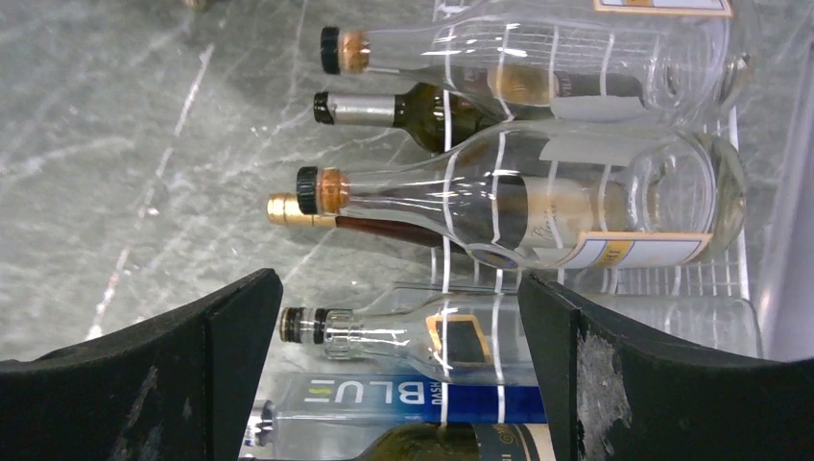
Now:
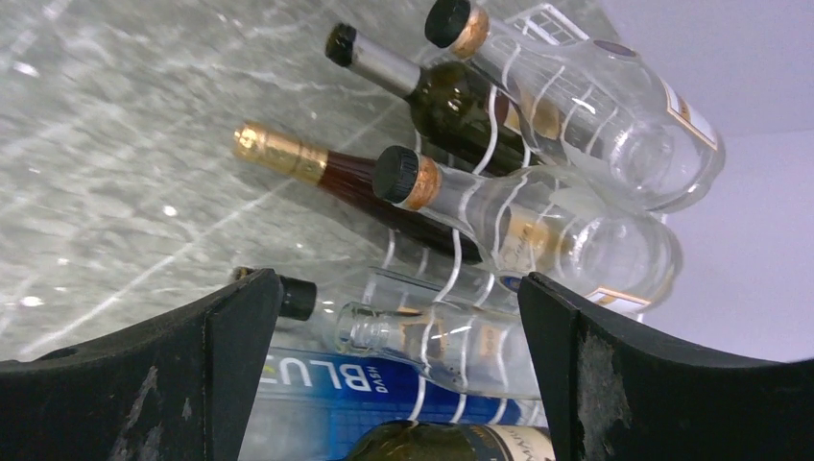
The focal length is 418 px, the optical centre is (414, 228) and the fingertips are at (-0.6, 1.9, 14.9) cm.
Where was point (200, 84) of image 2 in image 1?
[249, 181]
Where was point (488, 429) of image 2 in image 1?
[518, 427]
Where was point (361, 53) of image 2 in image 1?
[336, 107]
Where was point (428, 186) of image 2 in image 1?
[332, 190]
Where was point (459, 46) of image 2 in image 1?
[347, 66]
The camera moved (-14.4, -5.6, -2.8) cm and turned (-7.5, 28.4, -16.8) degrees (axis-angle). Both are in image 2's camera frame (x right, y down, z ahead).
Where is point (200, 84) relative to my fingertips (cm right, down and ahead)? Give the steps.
Same point in image 1: (249, 181)
Lens distortion: small
With the camera's turn undone = (249, 181) rotated by (7.5, -28.4, 16.8) degrees = (-48, -18)
Disparity in x = -48 - 200 = -248 px
Pixels from centre = -48 - 414 = -462 px
Depth = (focal length * move right - pixels from centre * move ahead) / disparity = (418 * (-14.4) - (-462) * (-2.8)) / (-248) = (-6019.2 - 1293.6) / (-248) = -7312.8 / (-248) = 29.5 cm
Right of the camera ≈ -15.3 cm
Down from the camera ≈ -10.2 cm
From the fingertips = (right, down, depth) - fingertips = (-15.3, -10.2, 29.5) - (-0.6, 1.9, 14.9) = (-14.7, -12.1, 14.6) cm
Would the fingertips close on that exact spot? no
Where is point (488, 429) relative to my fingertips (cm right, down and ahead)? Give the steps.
Same point in image 1: (518, 427)
Lens distortion: small
With the camera's turn undone = (518, 427) rotated by (7.5, -28.4, 16.8) degrees = (255, 359)
Disparity in x = 255 - 488 = -233 px
Pixels from centre = 255 - 414 = -159 px
Depth = (focal length * move right - pixels from centre * move ahead) / disparity = (418 * (-14.4) - (-159) * (-2.8)) / (-233) = (-6019.2 - 445.2) / (-233) = -6464.4 / (-233) = 27.7 cm
Right of the camera = (x - centre x) * depth / focal length = (488 - 414) * 27.7 / 418 = 4.9 cm
Down from the camera = (y - centre y) * depth / focal length = (429 - 228) * 27.7 / 418 = 13.3 cm
From the fingertips = (right, down, depth) - fingertips = (4.9, 13.3, 27.7) - (-0.6, 1.9, 14.9) = (5.5, 11.4, 12.8) cm
Would the fingertips close on that exact spot? no
